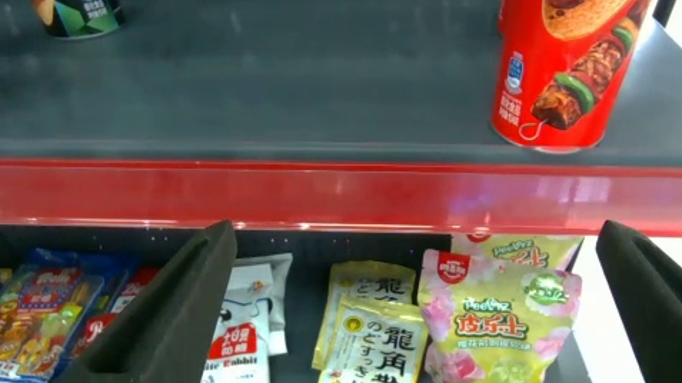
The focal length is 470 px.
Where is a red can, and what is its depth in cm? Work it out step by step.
Position in the image: (568, 50)
Opposite edges: (501, 64), (622, 75)
Size in pixels = √((622 - 501)² + (75 - 64)²) = 121 px
Real size ≈ 6.0 cm
Depth = focal length × real size / size in pixels = 470 × 6.0 / 121 = 23.3 cm
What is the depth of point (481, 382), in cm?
58.3
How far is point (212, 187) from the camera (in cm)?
26.2
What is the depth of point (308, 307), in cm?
72.5
